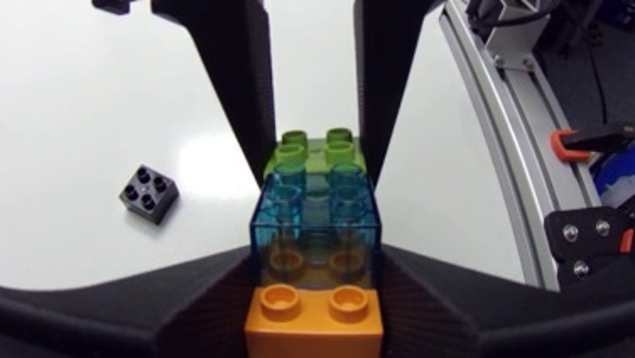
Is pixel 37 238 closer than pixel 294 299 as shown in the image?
No

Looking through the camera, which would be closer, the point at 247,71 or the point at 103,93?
the point at 247,71

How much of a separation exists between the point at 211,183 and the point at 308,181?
0.18m

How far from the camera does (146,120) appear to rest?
306 mm

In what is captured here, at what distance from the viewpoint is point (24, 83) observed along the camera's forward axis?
0.31 meters

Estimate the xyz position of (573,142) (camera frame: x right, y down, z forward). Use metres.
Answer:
(0.216, -0.027, 0.271)

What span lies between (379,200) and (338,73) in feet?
0.44

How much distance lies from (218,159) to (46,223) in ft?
0.51

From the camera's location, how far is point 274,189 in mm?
113

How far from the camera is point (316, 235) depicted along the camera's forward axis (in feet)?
0.31

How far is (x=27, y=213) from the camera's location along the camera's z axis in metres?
0.25

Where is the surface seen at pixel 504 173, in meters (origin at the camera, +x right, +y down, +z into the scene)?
(0.159, -0.003, 0.300)

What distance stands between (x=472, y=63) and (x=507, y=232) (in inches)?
6.69

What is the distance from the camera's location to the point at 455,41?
1.248ft

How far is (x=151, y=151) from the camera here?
11.48 inches

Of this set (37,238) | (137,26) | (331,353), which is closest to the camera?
(331,353)

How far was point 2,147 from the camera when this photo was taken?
0.27 metres

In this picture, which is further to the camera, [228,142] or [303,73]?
[303,73]

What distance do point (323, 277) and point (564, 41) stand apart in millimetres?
2039

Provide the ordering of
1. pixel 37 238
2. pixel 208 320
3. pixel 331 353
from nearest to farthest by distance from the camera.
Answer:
pixel 208 320 < pixel 331 353 < pixel 37 238

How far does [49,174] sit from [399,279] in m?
0.31

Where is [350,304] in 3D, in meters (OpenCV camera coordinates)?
(0.008, 0.031, 0.092)

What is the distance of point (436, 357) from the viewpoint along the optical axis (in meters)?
0.05
